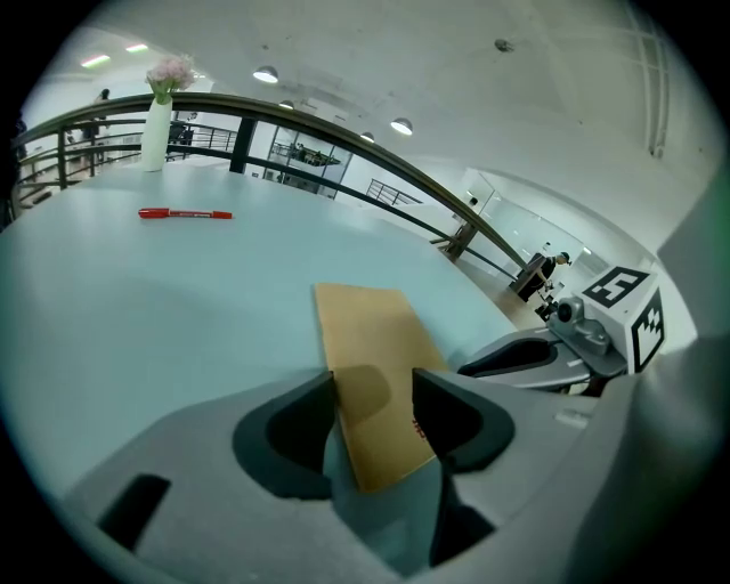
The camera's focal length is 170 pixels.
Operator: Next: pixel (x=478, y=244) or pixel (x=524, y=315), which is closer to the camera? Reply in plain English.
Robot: Pixel (x=524, y=315), I think.
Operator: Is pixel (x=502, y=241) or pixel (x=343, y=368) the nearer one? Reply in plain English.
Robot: Pixel (x=343, y=368) is closer to the camera.
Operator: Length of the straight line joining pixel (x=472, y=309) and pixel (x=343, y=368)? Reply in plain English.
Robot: They're about 34.0 cm apart.
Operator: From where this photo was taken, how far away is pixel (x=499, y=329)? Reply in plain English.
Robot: Estimated at 33.7 cm.
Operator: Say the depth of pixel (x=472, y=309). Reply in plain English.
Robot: Approximately 34.9 cm.
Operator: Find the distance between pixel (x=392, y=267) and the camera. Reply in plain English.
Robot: 32.6 cm, roughly.
